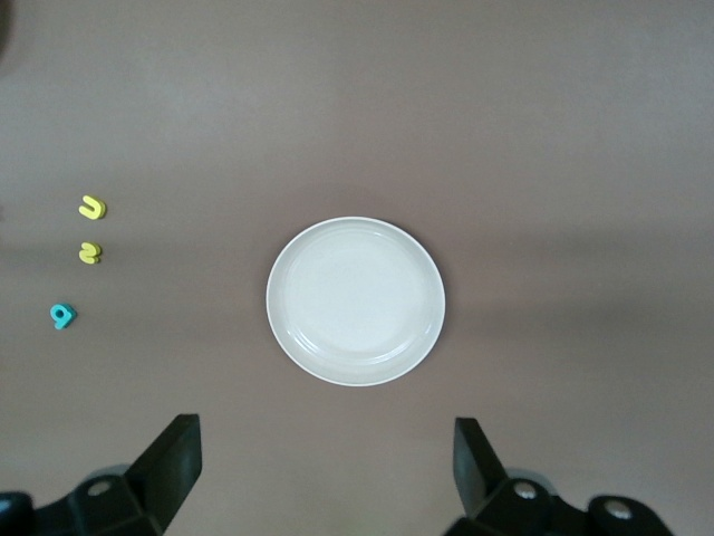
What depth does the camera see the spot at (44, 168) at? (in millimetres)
About 495 mm.

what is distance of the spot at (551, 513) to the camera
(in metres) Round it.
That's 0.10 m.

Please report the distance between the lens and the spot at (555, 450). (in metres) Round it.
Looks like 0.52 m.

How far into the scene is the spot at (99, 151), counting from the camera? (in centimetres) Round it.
I'd estimate 48 cm.

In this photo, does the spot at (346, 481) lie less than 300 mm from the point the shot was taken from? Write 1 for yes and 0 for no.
0

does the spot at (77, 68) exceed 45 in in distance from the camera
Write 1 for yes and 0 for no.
0

